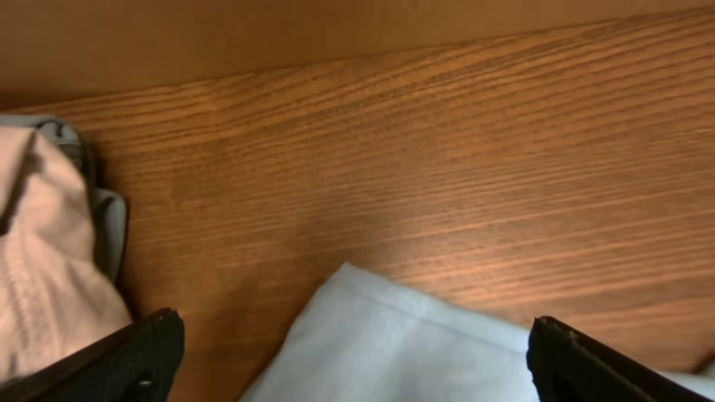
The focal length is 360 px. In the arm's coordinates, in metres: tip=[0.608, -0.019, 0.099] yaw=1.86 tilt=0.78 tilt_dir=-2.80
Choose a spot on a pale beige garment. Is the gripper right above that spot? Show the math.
Pale beige garment: pixel (63, 308)
Going straight down, the gripper lands at: (367, 325)
Gap right in the picture ≈ -0.124 m
Gap up in the picture ≈ 0.005 m
Picture right, in the arm's axes = (cos(yaw), sin(yaw)) = (cos(1.86), sin(1.86)) = (-0.285, 0.958)
Picture up, in the arm's axes = (-sin(yaw), cos(yaw)) = (-0.958, -0.285)
Move = gap right × picture right + gap up × picture up = -0.124 × (-0.285, 0.958) + 0.005 × (-0.958, -0.285) = (0.031, -0.120) m
Target = tip + move = (0.608, -0.019) + (0.031, -0.120) = (0.639, -0.139) m
Distance to move = √(0.031² + (-0.120)²) = 0.124 m
Lined up (within 0.02 m)? 0.124 ≥ 0.02, so no
